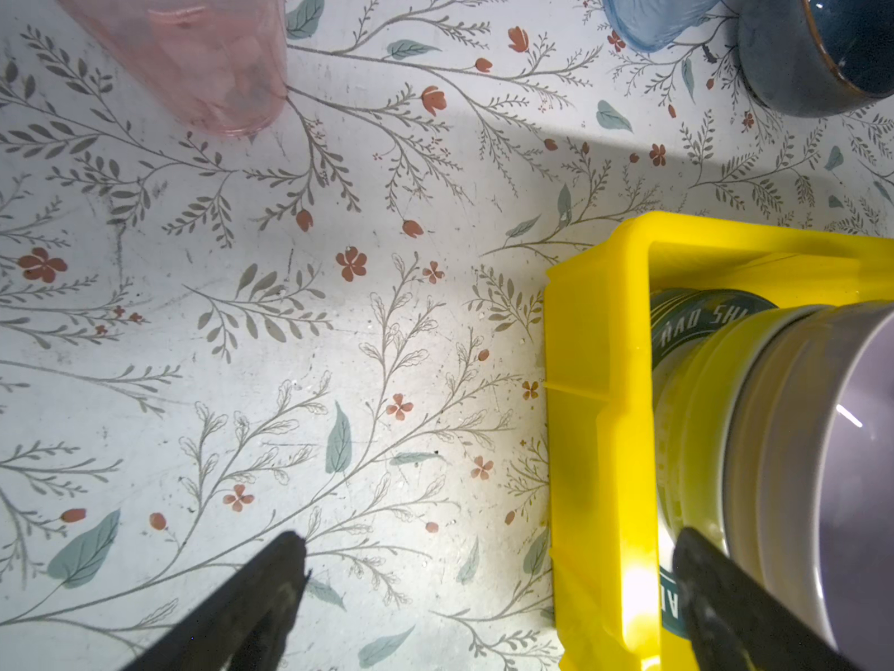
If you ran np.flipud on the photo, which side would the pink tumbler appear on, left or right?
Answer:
Left
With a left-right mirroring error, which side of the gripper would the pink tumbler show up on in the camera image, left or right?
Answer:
Right
